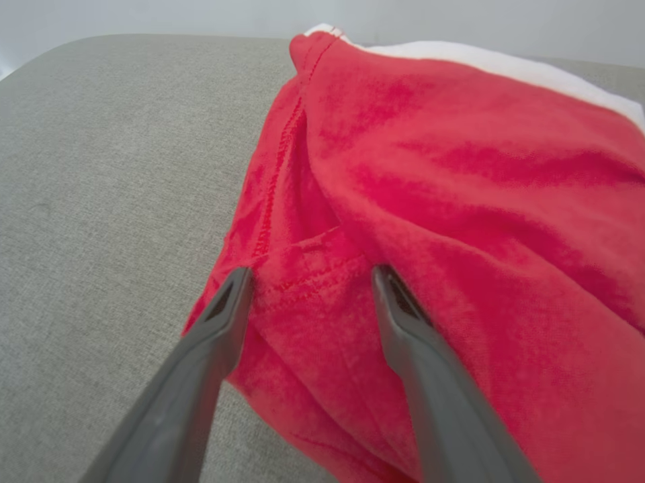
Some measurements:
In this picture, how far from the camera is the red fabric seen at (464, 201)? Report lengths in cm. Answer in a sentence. Measured from the camera, the red fabric seen at (464, 201) is 10.5 cm away.
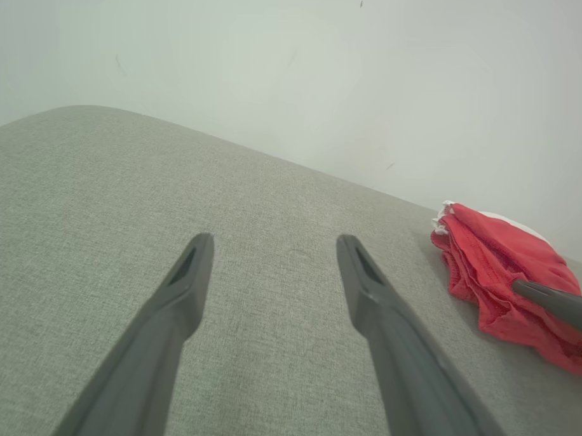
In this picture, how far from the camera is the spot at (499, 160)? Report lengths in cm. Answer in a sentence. Measured from the camera, the spot at (499, 160) is 67.7 cm away.
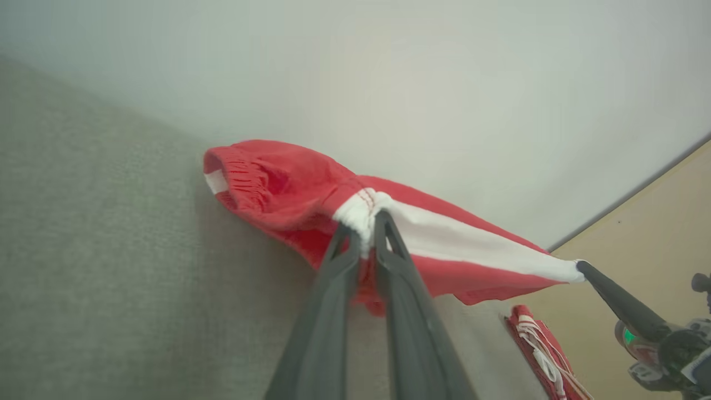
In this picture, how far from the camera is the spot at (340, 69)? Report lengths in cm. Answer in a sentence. Measured from the camera, the spot at (340, 69) is 41.2 cm away.
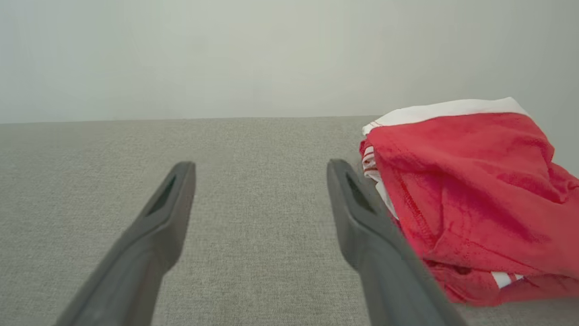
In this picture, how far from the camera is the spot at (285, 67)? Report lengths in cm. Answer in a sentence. Measured from the camera, the spot at (285, 67) is 63.8 cm away.
